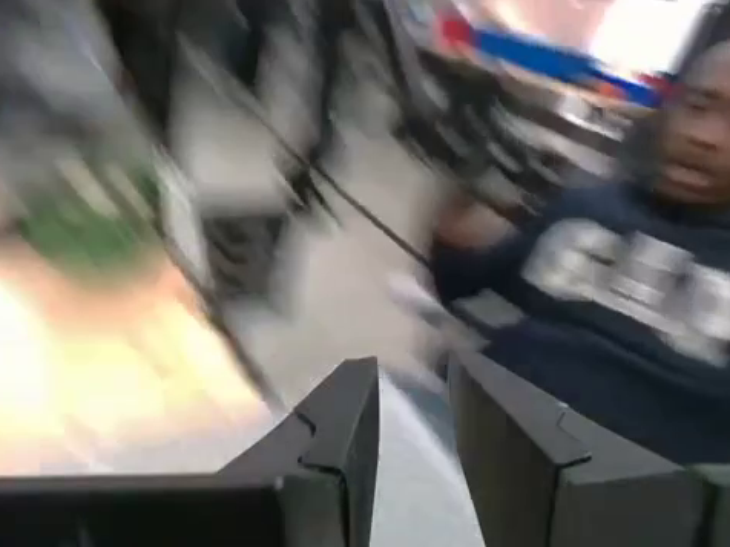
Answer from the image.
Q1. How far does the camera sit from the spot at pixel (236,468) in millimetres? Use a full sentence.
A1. In this image, the depth of the spot at pixel (236,468) is roughly 60 mm.

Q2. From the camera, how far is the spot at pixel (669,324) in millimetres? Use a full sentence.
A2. The distance between the lens and the spot at pixel (669,324) is 549 mm.

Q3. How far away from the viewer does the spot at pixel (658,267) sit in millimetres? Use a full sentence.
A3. The spot at pixel (658,267) appears at a camera distance of 575 mm.

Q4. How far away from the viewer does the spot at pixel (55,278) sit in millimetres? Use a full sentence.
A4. Looking through the camera, the spot at pixel (55,278) is about 607 mm away.

